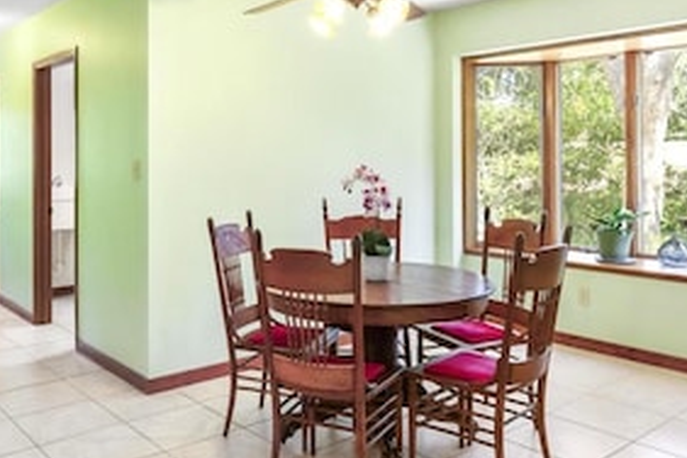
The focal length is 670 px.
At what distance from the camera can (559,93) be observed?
515 centimetres

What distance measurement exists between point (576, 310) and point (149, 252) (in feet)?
9.64

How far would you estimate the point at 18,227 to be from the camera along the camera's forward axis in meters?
5.44

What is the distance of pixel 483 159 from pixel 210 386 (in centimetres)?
283

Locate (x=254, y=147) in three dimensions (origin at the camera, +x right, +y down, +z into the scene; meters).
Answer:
(-0.57, -0.53, 4.13)

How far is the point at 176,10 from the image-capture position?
3667 millimetres

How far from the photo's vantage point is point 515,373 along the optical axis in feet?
9.06

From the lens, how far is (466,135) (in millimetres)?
5378

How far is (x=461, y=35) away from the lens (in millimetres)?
5101

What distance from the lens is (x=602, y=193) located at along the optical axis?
4.99 meters

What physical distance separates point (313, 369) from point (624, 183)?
3166mm

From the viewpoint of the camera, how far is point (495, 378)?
2.77 metres

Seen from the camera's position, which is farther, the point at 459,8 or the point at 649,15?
the point at 459,8

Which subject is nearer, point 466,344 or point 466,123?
point 466,344

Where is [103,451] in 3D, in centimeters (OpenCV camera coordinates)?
(-111, 99, 310)

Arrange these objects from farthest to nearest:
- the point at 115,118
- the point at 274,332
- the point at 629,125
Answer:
1. the point at 629,125
2. the point at 115,118
3. the point at 274,332

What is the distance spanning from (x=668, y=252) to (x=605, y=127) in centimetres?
96

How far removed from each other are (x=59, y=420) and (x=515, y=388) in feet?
7.36

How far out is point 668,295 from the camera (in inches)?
173

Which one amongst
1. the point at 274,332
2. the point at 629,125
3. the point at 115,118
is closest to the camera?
the point at 274,332

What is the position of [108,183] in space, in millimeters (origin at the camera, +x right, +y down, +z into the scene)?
(-1493, -297, 4073)

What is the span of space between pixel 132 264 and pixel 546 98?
10.8ft
